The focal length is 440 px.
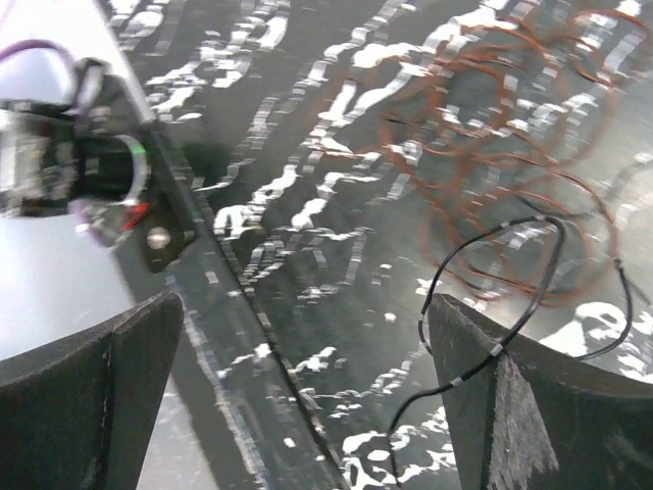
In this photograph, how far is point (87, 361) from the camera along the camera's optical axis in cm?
8.9

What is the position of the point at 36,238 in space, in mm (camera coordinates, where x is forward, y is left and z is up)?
(527, 350, 8)

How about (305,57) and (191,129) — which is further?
(191,129)

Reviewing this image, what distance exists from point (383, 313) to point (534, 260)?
102 millimetres

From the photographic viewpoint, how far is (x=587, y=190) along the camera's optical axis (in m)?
0.242

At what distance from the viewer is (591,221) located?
0.241 m

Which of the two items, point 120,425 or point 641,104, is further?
point 641,104

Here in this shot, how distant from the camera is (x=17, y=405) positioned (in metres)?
0.068

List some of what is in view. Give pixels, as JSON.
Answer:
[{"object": "black cord", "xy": [532, 307]}]

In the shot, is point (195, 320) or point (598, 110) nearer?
point (598, 110)

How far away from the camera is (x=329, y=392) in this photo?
0.328m

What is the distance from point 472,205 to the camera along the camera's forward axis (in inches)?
10.72

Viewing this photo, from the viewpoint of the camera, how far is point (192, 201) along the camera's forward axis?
15.47 inches

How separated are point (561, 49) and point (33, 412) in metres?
0.284

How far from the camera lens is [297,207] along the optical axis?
336 millimetres

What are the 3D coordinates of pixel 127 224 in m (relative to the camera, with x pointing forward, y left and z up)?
(0.435, 0.197, 0.021)

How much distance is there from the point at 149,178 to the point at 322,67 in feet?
0.637

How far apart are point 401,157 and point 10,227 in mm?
524
